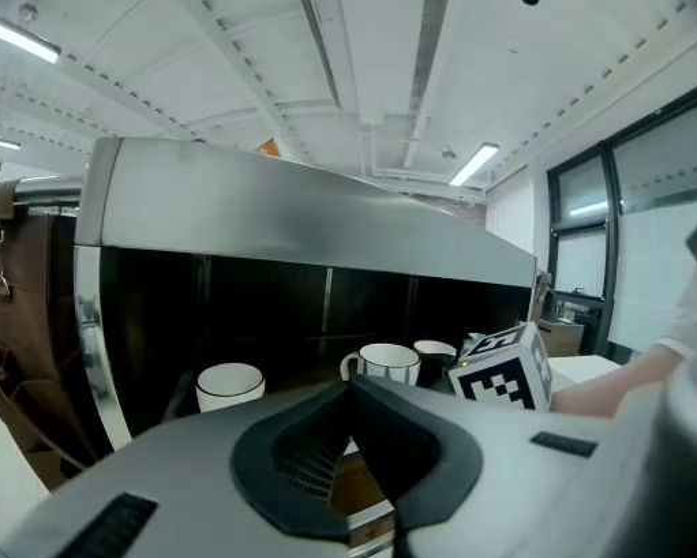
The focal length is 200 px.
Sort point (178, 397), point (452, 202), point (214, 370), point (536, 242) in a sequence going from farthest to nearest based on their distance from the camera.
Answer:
point (452, 202) → point (536, 242) → point (178, 397) → point (214, 370)

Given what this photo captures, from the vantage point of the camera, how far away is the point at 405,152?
287.8 cm

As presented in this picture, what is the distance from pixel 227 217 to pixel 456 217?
242 millimetres

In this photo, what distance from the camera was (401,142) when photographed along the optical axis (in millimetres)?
2638

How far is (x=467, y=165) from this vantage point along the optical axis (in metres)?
2.354

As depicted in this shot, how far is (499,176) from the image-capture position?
2899mm

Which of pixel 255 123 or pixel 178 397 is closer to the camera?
pixel 178 397

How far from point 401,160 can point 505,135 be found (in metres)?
1.637

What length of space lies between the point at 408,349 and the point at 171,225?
0.924ft

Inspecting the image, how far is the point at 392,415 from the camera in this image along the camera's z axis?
0.244ft

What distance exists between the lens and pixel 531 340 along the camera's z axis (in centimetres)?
12.9

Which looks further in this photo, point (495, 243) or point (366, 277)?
point (366, 277)

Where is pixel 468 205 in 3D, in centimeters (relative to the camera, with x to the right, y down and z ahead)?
(235.8, -145.3, 360.3)

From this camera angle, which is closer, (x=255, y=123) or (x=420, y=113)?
(x=420, y=113)

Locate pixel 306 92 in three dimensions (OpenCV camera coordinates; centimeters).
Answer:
(-47.6, -214.3, 185.3)

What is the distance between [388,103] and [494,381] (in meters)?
2.316

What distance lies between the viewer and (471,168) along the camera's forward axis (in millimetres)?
2407

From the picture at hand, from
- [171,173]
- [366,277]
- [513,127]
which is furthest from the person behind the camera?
[513,127]

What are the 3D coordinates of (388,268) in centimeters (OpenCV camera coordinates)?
(3.8, -1.0, 19.3)

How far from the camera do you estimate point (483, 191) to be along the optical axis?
3.469m

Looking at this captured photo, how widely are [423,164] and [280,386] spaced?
12.936ft

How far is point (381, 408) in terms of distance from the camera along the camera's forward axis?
0.080 m

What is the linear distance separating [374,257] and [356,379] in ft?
0.369
